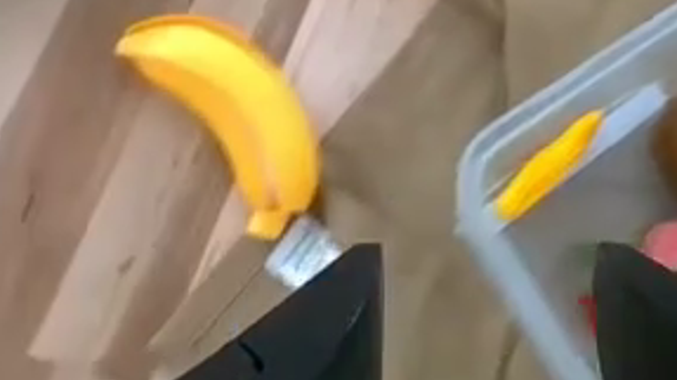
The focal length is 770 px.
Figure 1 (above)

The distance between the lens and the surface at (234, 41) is 11.8 inches.
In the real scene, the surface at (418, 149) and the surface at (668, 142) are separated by 4.3 inches, point to point.
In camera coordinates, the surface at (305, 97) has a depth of 12.9 inches.
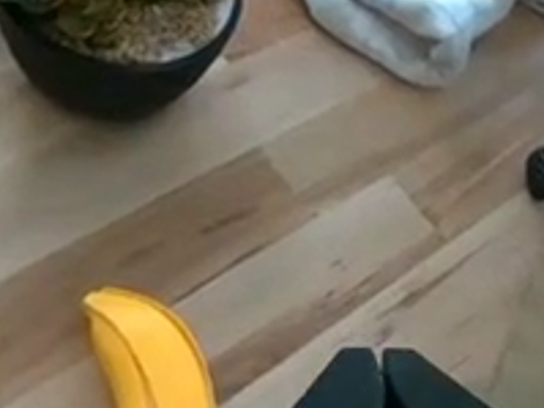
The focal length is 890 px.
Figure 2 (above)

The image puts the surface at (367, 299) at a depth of 15.4 inches.
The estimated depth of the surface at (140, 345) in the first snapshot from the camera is 11.9 inches.
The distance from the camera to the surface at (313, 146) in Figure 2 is 16.8 inches.
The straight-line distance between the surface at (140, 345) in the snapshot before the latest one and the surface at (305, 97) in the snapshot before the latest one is 4.6 inches.
